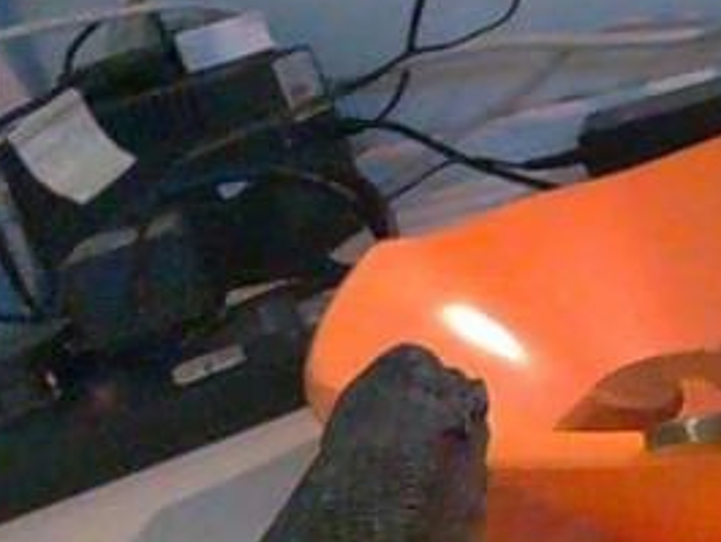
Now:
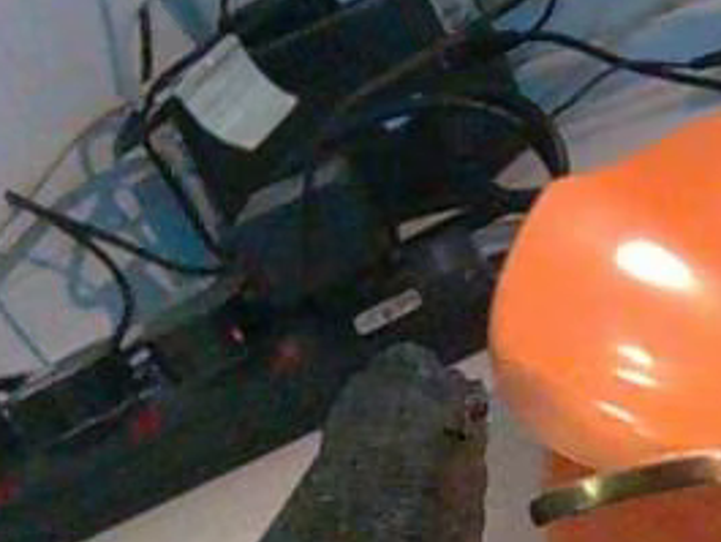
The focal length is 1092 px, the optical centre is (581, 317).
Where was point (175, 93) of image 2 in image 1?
[7, 140]
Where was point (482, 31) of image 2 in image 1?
[328, 113]
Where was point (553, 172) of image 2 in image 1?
[384, 239]
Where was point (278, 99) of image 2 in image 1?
[115, 156]
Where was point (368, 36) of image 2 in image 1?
[214, 106]
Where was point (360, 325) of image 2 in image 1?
[178, 376]
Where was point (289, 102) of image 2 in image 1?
[126, 160]
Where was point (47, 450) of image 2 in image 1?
out of view
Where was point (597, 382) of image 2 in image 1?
hidden
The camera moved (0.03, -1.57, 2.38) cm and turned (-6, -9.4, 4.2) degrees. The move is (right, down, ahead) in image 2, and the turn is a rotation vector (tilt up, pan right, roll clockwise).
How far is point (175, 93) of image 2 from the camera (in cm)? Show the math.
Match in image 1: (7, 140)
Lens distortion: small
Without the rotation = (7, 140) rotated by (6, 9.4, -4.2) degrees = (196, 71)
Parallax in y = 71 - 93 = -22 px
Pixels from centre = 71 - 317 = -246 px
Depth = (focal length * move down - pixels from centre * move ahead) / parallax = (1092 * (-1.57) - (-246) * 2.38) / (-22) = (-1714.44 - (-585.48)) / (-22) = -1128.96 / (-22) = 51.3 cm
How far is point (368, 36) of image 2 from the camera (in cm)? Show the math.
Match in image 1: (214, 106)
Lens distortion: small
Without the rotation = (214, 106) rotated by (6, 9.4, -4.2) degrees = (380, 17)
Parallax in y = 17 - 36 = -19 px
Pixels from centre = 17 - 317 = -300 px
Depth = (focal length * move down - pixels from centre * move ahead) / parallax = (1092 * (-1.57) - (-300) * 2.38) / (-19) = (-1714.44 - (-714)) / (-19) = -1000.44 / (-19) = 52.7 cm
